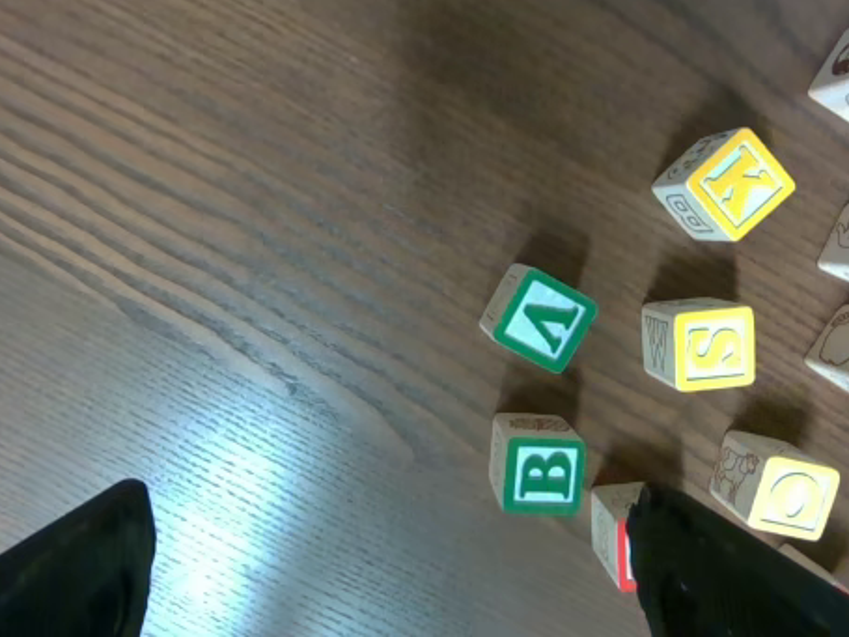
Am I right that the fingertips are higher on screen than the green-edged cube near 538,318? no
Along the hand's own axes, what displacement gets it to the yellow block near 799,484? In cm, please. 15.9 to the right; 9.3 down; 10.6 forward
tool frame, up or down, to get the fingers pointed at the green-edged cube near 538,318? down
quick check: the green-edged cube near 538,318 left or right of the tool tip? right
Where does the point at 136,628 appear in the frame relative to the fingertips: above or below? below
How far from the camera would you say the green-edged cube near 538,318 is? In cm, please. 22.3
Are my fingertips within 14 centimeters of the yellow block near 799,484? no
